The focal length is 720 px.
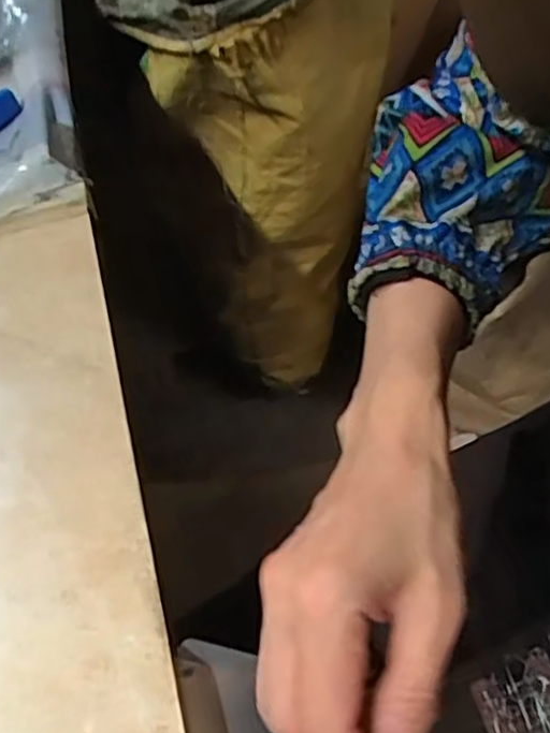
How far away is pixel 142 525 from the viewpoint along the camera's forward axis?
314 mm

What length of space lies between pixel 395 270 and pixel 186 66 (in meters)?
0.516

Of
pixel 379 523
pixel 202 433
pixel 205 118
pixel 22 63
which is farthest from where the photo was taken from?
pixel 202 433

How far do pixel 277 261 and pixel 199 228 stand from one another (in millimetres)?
120

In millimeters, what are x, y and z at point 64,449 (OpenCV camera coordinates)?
(-98, 38, 343)

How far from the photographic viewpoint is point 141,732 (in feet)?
0.865

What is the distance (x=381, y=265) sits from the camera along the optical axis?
339 millimetres

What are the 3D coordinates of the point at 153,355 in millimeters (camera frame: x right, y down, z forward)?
(-189, -18, 1127)

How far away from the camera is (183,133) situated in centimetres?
84.6

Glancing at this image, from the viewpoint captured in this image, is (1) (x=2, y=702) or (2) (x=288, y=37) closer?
(1) (x=2, y=702)

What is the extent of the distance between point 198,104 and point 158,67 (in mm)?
58

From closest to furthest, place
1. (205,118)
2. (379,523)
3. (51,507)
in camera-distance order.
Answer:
(379,523), (51,507), (205,118)

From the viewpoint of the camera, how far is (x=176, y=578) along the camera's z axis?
3.469 feet

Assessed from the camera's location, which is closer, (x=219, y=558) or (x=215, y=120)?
(x=215, y=120)

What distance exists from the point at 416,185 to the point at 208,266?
2.377 feet

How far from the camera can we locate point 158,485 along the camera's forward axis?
1123mm

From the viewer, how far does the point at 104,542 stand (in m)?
0.311

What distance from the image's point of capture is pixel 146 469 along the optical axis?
3.769ft

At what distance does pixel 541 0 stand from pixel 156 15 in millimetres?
546

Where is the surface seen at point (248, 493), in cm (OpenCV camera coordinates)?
(-4.0, 19.2, 111.1)

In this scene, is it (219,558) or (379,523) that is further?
(219,558)

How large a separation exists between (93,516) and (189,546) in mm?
787

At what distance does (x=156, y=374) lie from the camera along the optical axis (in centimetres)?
114.7
